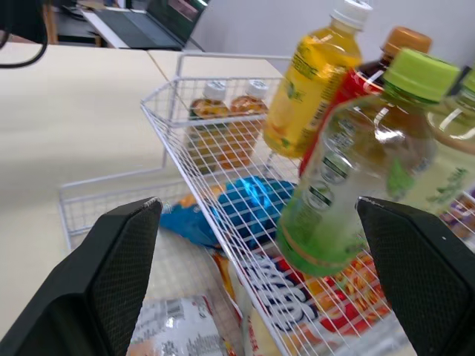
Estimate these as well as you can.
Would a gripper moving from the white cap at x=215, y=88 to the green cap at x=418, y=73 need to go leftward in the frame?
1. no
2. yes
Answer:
1
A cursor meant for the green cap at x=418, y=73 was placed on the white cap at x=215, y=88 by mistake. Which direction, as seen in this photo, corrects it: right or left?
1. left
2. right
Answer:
2
